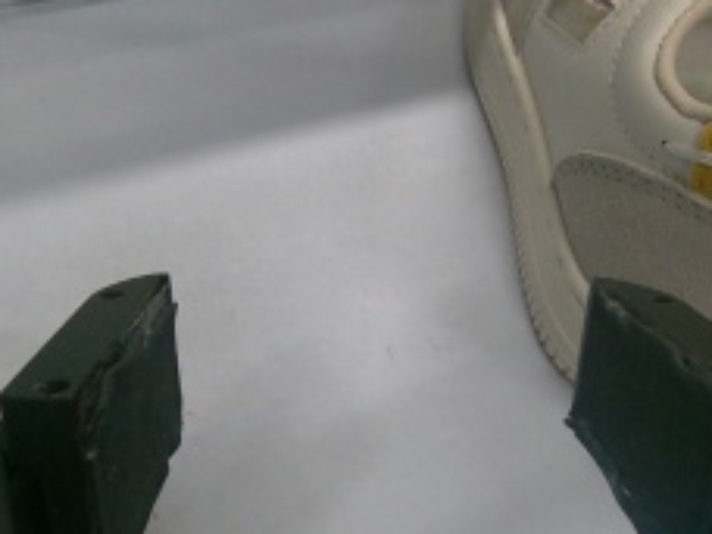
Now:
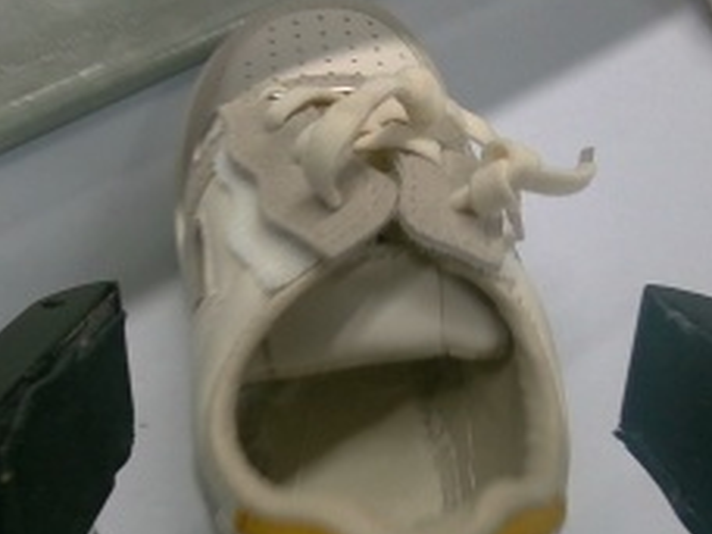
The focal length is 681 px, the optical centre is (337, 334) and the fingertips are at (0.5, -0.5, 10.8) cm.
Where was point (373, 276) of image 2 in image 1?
out of view
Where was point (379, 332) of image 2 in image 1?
out of view
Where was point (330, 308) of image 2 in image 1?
[711, 48]
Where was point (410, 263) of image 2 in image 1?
out of view
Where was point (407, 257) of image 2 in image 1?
out of view
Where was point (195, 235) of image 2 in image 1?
out of view
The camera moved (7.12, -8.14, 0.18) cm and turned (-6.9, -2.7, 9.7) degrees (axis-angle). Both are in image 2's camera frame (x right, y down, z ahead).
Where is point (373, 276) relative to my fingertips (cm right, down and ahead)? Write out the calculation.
Match in image 1: out of view, so can't triangulate
Depth: about 12.1 cm
Right of the camera = (x - centre x) * depth / focal length = (373 - 337) * 12.1 / 681 = 0.6 cm
Down from the camera = (y - centre y) * depth / focal length = (276 - 334) * 12.1 / 681 = -1.0 cm
Offset = (right, down, depth) - fingertips = (0.6, -1.0, 12.1) - (0.5, -0.5, 10.8) = (0.1, -0.5, 1.3) cm
If I closed now, would that point be between the fingertips? maybe
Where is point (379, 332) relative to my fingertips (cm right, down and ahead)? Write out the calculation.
Match in image 1: out of view, so can't triangulate
Depth: about 12.2 cm
Right of the camera = (x - centre x) * depth / focal length = (379 - 337) * 12.2 / 681 = 0.8 cm
Down from the camera = (y - centre y) * depth / focal length = (332 - 334) * 12.2 / 681 = 0.0 cm
Offset = (right, down, depth) - fingertips = (0.8, 0.0, 12.2) - (0.5, -0.5, 10.8) = (0.3, 0.5, 1.4) cm
If I closed now, would that point be between the fingertips? maybe
